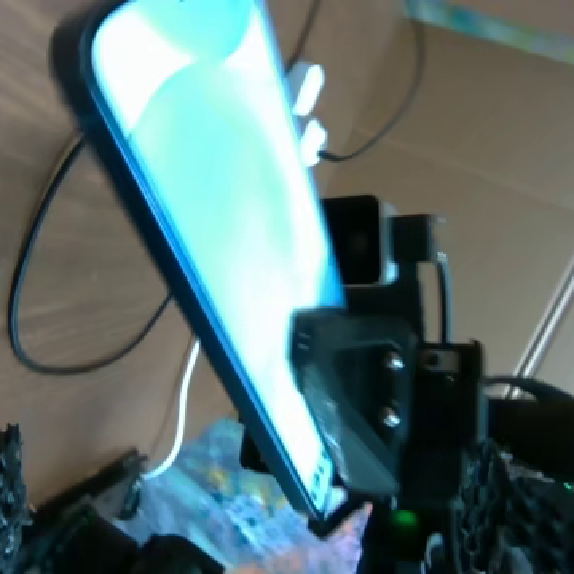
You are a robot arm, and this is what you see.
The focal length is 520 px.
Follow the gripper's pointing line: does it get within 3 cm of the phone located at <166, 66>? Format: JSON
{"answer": false}
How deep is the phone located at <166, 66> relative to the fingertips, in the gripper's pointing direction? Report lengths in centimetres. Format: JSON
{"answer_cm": 3.3}
